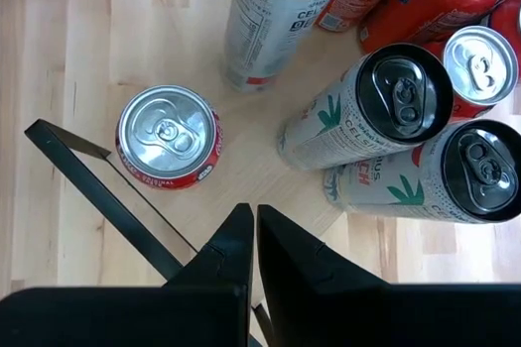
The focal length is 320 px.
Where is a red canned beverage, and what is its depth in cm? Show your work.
Position in the image: (477, 56)
Opposite edges: (461, 28), (491, 108)
Apparent size = √((491 - 461)² + (108 - 28)²) = 85 px
True size ≈ 5.6 cm
Depth = focal length × true size / apparent size = 320 × 5.6 / 85 = 21.1 cm
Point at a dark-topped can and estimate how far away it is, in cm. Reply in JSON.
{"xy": [462, 179], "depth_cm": 16.6}
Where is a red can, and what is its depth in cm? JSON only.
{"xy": [416, 16], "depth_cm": 25.7}
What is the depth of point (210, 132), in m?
0.19
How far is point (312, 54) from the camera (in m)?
0.33
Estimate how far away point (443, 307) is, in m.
0.03
